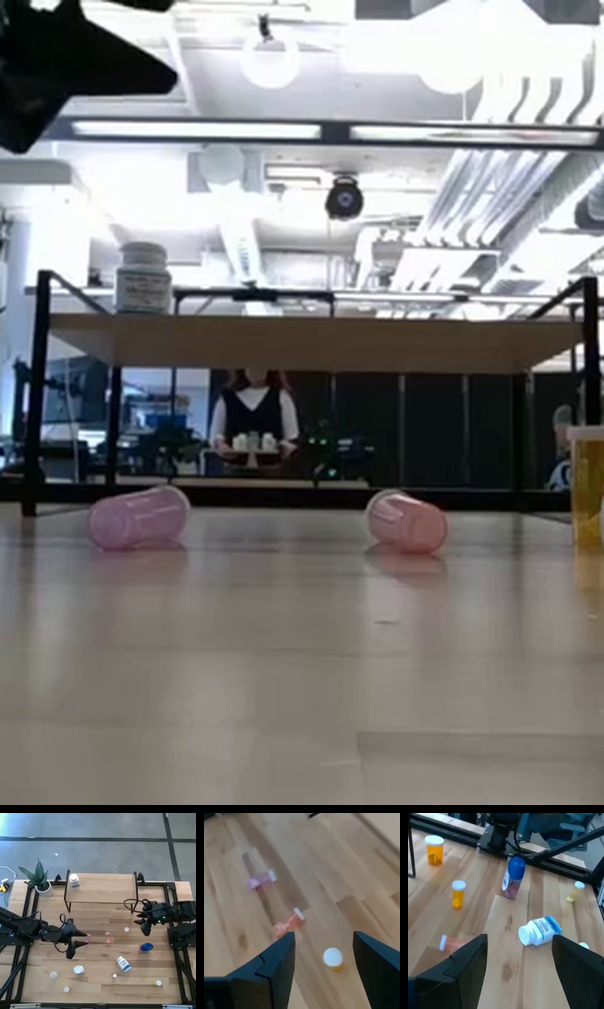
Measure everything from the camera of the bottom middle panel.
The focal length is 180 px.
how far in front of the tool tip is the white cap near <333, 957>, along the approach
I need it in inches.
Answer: 4.7
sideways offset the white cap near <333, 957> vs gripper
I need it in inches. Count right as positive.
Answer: 0.8
